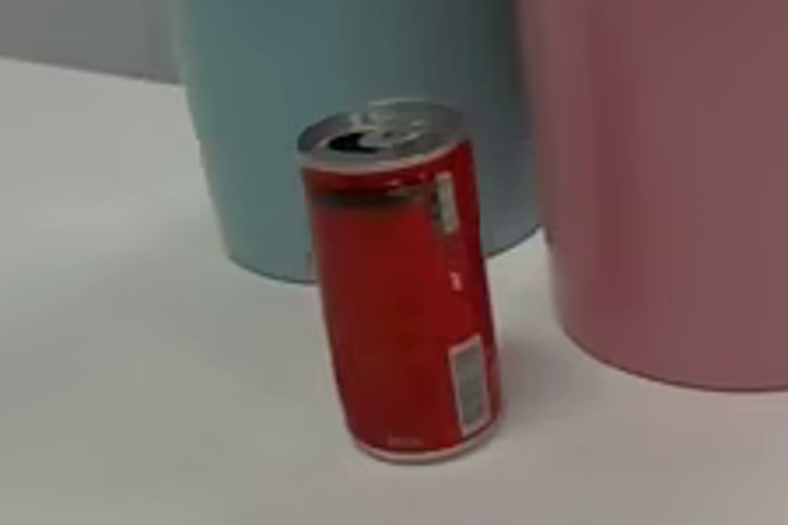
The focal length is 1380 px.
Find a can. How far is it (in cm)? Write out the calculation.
Position in the image: (397, 218)
Opposite edges: (378, 102), (428, 456)
Apparent size = √((428 − 378)² + (456 − 102)²) = 358 px
Physical size ≈ 11.1 cm
Distance = focal length × physical size ÷ apparent size = 1380 × 11.1 ÷ 358 = 42.8 cm
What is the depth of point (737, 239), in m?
0.432
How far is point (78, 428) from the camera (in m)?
0.469
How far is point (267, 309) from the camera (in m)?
0.537
